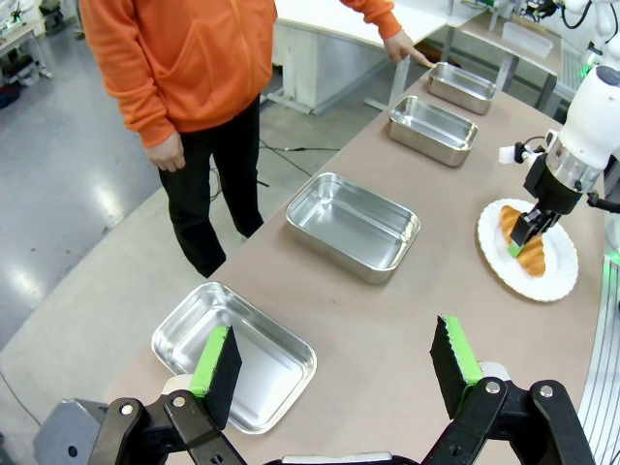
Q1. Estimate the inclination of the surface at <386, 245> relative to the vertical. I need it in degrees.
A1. 86

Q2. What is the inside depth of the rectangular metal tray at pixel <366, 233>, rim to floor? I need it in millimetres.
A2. 50

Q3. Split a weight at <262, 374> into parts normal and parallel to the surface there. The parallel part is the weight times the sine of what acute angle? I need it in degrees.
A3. 1

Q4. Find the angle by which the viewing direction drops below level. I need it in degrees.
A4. 53

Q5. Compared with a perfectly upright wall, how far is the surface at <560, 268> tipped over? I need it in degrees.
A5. 81

